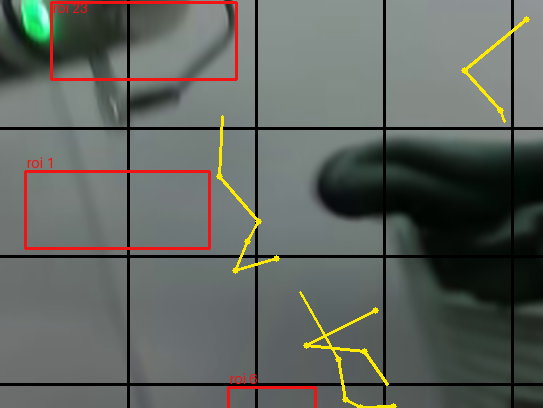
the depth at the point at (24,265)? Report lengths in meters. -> 0.761 meters.
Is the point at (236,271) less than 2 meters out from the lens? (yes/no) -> Yes.
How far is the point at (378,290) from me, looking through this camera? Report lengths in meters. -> 0.820 meters.
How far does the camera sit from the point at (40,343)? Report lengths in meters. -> 0.763 meters.
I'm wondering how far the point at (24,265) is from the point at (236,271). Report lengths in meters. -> 0.128 meters.
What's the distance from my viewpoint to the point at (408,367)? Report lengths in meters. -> 0.824 meters.
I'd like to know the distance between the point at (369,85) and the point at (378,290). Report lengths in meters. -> 0.132 meters.
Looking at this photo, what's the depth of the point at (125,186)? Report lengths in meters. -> 0.778 meters.
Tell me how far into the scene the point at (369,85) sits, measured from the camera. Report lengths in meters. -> 0.820 meters.
